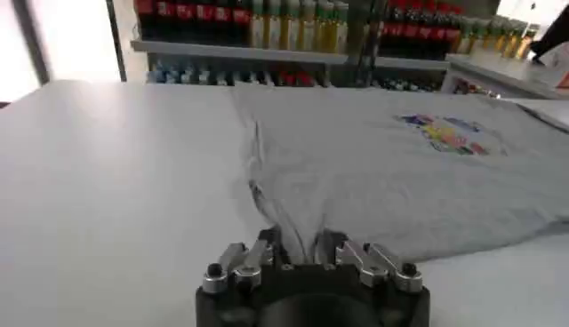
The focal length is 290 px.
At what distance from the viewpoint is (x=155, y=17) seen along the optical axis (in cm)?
105.7

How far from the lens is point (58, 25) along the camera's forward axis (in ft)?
5.14

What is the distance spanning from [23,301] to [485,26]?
1589mm

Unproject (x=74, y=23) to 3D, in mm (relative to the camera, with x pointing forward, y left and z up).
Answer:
(1575, 1143, 778)

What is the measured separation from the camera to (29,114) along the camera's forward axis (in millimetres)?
362

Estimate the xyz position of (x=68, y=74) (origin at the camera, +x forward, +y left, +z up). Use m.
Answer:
(1.711, 1.279, 0.548)

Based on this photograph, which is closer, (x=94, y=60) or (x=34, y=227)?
(x=34, y=227)

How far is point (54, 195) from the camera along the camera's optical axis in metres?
0.25

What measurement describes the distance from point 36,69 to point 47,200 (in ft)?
6.28

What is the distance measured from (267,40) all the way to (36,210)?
43.93 inches

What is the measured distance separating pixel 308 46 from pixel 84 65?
1.35 m

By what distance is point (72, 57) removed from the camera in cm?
166.4

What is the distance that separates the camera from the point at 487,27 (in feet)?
4.00

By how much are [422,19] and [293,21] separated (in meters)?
0.56

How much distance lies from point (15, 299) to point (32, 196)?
0.336ft

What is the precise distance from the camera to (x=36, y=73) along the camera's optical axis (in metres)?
1.64

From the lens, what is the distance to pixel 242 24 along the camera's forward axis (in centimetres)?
113.4

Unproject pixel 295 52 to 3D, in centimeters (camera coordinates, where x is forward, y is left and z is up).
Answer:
(120.5, -4.2, 47.1)

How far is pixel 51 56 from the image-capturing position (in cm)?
164.1
